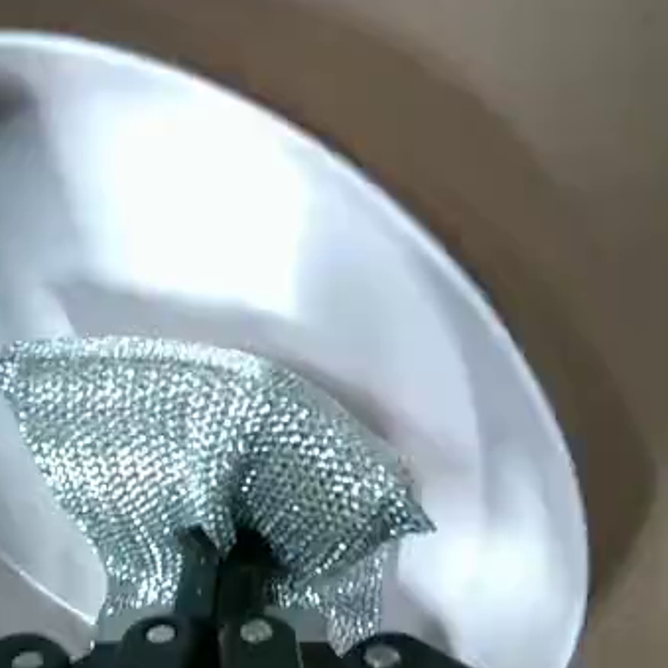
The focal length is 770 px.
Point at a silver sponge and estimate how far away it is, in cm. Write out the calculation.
Position in the image: (213, 452)
Opposite edges: (38, 467), (426, 514)
Size in pixels = sqrt((426 - 38)**2 + (514 - 467)**2) = 391 px
True size ~ 7.9 cm
Distance from the camera = focal length * true size / size in pixels = 770 * 7.9 / 391 = 15.6 cm
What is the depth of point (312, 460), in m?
0.139
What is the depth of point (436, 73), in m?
0.111
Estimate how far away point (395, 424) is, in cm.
14.3
